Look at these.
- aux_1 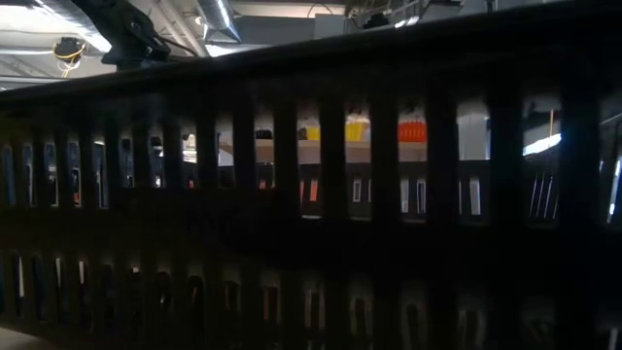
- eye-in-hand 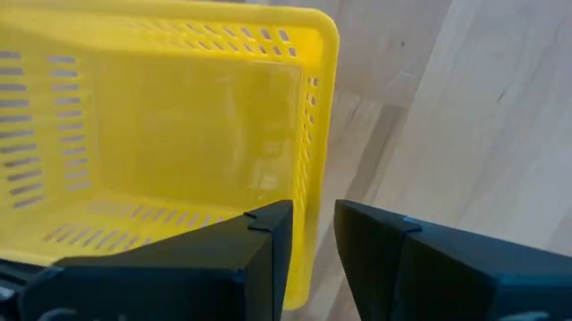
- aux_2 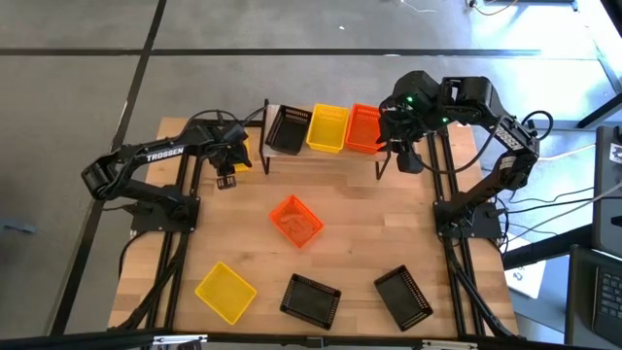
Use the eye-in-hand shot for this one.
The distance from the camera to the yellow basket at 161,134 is 163 mm.
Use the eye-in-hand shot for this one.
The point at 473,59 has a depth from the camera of 132 mm.
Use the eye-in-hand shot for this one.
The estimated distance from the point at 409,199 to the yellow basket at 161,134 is 142 mm.
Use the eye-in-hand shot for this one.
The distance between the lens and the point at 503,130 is 138 mm.
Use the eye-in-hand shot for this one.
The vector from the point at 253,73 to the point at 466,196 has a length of 128 mm.
